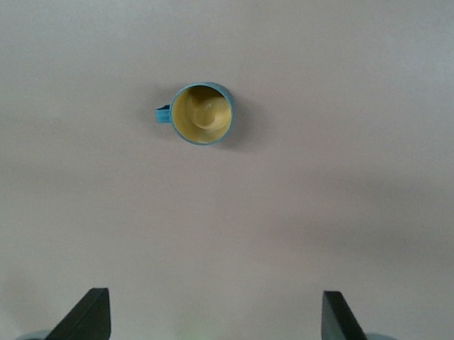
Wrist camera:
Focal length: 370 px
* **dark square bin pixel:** not in the image
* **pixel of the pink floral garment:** pink floral garment not found
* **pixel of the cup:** (202,115)
